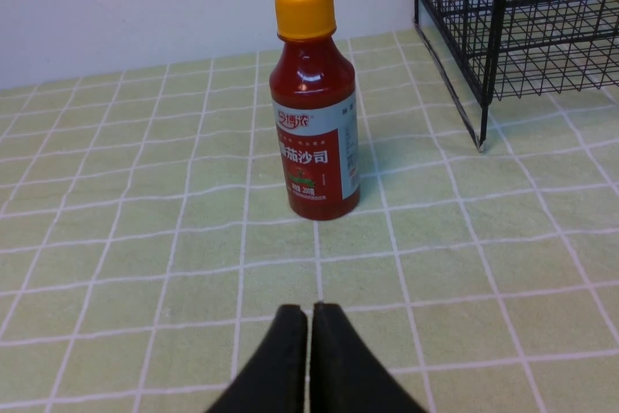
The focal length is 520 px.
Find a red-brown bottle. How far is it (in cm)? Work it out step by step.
Location: (316, 120)
Endpoints: (274, 111), (356, 108)
Apparent span = sqrt((356 - 274)^2 + (111 - 108)^2) = 82 px
True span: about 4.8 cm
Depth = focal length * true span / apparent span = 520 * 4.8 / 82 = 30.4 cm
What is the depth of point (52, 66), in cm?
56.4
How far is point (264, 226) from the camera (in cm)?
35.2
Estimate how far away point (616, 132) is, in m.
0.379
